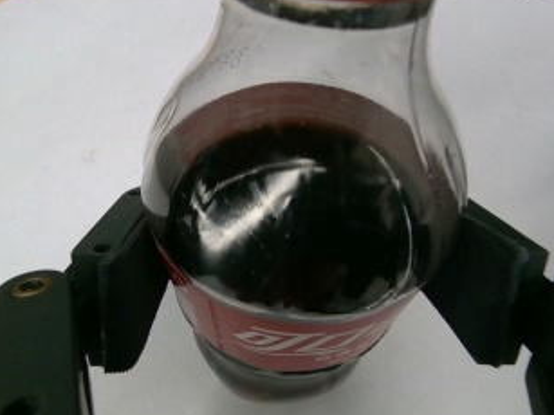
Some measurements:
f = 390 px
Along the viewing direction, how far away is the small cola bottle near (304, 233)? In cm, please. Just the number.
6.8
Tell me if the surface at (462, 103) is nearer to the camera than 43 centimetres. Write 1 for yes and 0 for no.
1
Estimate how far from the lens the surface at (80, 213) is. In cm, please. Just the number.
22.3
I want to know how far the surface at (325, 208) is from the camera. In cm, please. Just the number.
6.8
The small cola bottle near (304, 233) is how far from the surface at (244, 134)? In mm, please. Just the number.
21
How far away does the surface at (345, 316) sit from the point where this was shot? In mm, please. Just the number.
71
